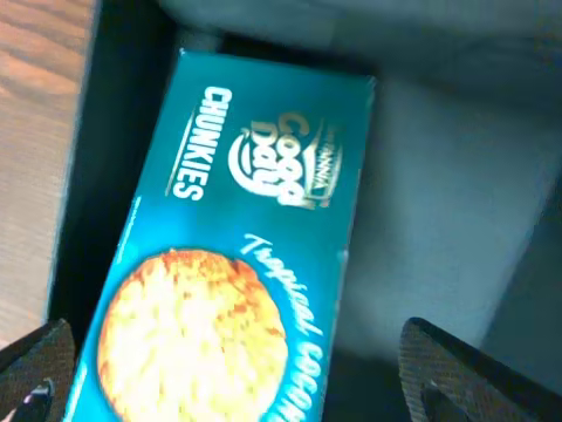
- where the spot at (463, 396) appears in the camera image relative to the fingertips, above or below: below
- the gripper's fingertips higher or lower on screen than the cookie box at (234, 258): lower
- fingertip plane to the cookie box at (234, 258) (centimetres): 4.0
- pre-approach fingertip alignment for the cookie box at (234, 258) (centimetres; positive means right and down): [0.1, -0.2]
